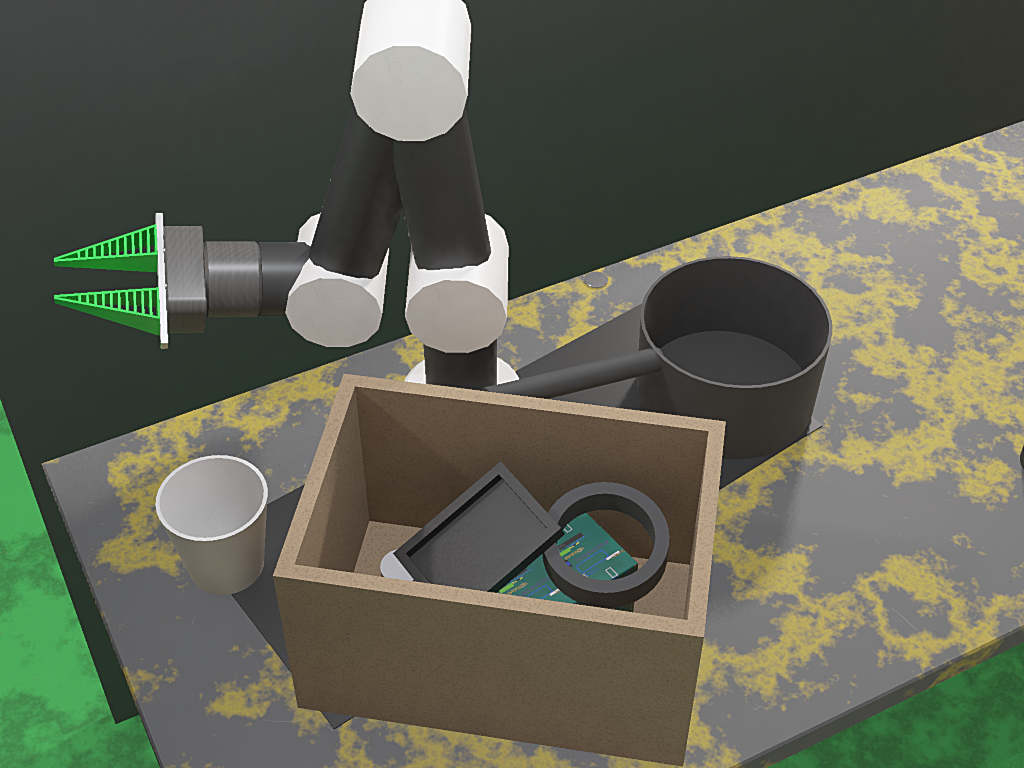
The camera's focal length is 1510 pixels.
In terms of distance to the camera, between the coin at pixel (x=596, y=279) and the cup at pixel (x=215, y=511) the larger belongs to the coin.
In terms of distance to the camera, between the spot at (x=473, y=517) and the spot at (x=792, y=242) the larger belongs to the spot at (x=792, y=242).
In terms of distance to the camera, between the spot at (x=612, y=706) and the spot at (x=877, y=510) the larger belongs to the spot at (x=877, y=510).
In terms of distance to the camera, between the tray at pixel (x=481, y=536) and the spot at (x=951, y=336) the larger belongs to the spot at (x=951, y=336).
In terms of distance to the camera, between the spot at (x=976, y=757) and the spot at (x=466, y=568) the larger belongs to the spot at (x=976, y=757).
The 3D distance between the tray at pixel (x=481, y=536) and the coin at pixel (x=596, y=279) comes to 0.43 m.
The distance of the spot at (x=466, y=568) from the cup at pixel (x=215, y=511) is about 0.25 m.
